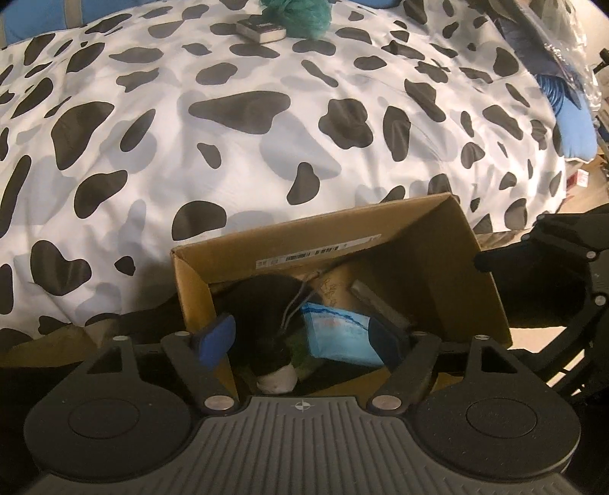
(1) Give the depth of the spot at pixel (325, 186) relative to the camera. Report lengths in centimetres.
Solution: Approximately 27.5 cm.
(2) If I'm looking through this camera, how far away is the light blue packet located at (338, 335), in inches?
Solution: Approximately 10.9 in.
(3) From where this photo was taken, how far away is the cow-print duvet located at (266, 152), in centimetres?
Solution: Approximately 25.7 cm.
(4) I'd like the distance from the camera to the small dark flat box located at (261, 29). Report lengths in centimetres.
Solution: Approximately 32.8 cm.
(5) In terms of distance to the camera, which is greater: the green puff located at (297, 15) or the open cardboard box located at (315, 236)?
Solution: The green puff.
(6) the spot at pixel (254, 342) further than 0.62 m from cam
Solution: No.
